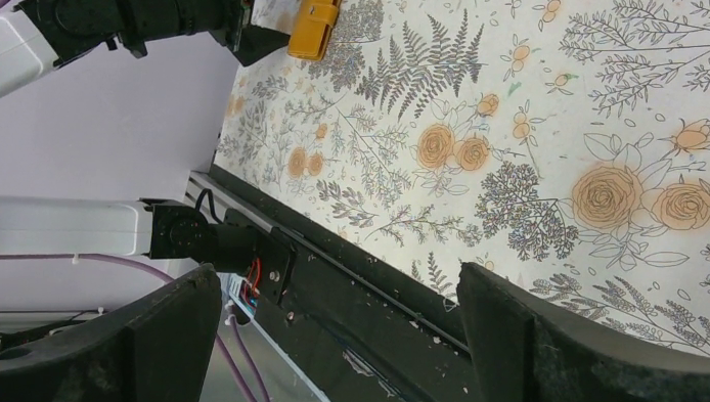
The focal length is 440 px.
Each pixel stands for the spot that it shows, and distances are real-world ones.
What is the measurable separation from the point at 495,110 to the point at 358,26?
221 mm

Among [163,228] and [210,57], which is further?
[210,57]

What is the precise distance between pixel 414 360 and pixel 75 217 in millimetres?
358

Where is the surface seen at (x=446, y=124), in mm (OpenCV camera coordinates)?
(77, -65, 381)

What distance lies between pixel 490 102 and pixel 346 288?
22.2 cm

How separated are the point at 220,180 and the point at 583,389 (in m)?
0.70

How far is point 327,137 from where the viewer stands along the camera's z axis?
507mm

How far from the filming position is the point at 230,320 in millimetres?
604

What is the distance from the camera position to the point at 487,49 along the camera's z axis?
1.185 feet

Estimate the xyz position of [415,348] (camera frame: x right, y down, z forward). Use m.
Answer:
(0.051, 0.123, 0.367)

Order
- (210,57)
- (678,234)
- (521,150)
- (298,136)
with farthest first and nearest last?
1. (210,57)
2. (298,136)
3. (521,150)
4. (678,234)

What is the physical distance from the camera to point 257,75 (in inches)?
26.35

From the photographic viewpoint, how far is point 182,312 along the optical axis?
0.11 metres

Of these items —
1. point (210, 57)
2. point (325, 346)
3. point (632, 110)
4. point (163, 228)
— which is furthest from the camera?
point (210, 57)

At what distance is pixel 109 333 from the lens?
83mm

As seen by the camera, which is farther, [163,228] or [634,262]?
[163,228]

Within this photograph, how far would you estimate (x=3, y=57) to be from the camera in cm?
38.3

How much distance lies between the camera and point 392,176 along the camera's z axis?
42.1 cm

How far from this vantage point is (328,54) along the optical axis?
20.96 inches

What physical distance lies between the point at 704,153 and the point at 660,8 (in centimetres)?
9.4

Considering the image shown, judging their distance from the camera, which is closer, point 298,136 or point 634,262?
point 634,262

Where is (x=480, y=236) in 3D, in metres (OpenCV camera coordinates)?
(0.095, 0.027, 0.339)

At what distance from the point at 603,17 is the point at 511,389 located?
282mm
